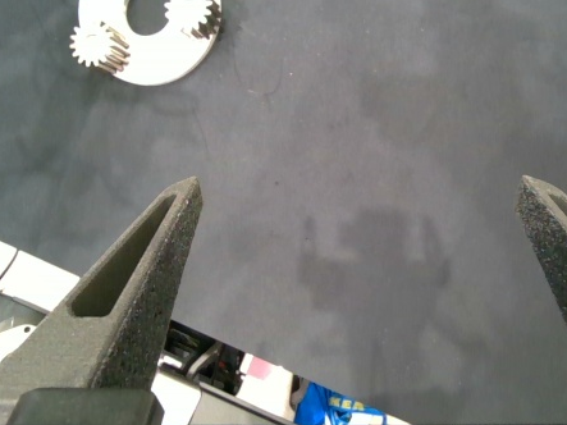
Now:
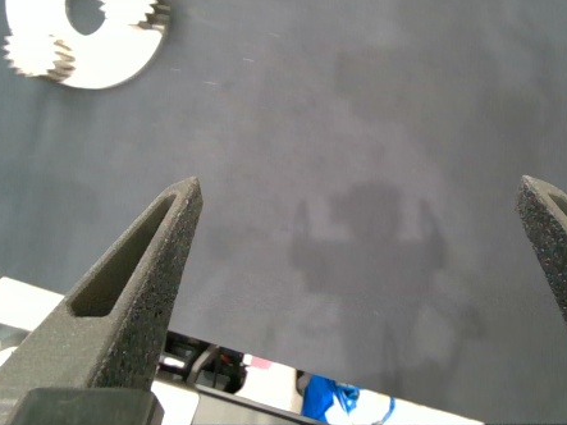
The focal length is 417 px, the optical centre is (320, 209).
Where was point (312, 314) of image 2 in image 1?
[324, 324]
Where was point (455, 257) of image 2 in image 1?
[469, 284]
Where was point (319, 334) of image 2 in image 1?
[328, 345]
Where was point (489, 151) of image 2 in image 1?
[512, 184]
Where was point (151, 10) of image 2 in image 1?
[205, 20]
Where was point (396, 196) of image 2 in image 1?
[417, 218]
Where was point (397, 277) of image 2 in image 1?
[410, 296]
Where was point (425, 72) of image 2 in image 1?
[458, 103]
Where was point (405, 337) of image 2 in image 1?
[412, 357]
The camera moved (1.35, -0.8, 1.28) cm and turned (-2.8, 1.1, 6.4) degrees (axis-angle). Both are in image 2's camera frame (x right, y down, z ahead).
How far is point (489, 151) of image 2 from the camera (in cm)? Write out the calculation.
Match in image 1: (512, 184)
Lens distortion: small
With the camera's turn undone = (512, 184) rotated by (2.8, -1.1, -6.4) degrees = (498, 143)
Disparity in x = 498 - 489 = 9 px, too small to triangulate
Estimated depth ≈ 34.6 cm
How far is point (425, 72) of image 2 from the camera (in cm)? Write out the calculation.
Match in image 1: (458, 103)
Lens distortion: small
With the camera's turn undone = (458, 103) rotated by (2.8, -1.1, -6.4) degrees = (437, 67)
Disparity in x = 437 - 425 = 12 px
Pixels from centre = 437 - 320 = 117 px
Depth = (focal length · move right - pixels from centre · move ahead) / disparity = (417 · 1.35 - 117 · 1.28) / 12 = (562.95 - 149.76) / 12 = 413.19 / 12 = 34.4 cm
